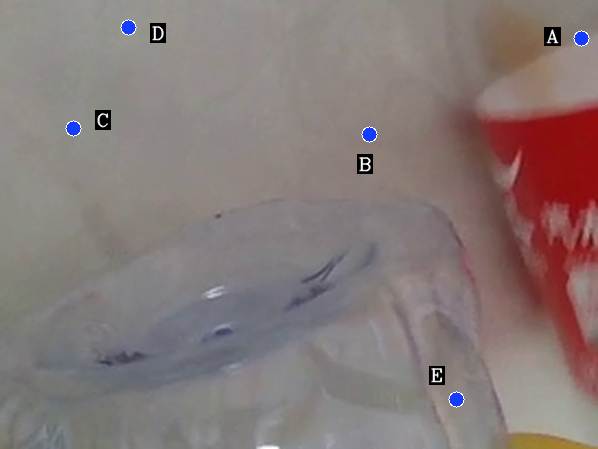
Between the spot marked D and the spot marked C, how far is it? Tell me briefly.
Roughly 16 millimeters.

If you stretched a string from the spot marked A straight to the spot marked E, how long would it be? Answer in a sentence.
My estimate is 52 millimeters.

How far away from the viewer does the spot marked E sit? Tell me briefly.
About 94 millimeters from the camera.

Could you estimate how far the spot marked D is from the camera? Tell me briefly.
Approximately 118 millimeters.

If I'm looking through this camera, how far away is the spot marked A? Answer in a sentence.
I'd say 115 millimeters.

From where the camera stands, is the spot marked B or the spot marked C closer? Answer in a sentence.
The nearer one is the spot marked C.

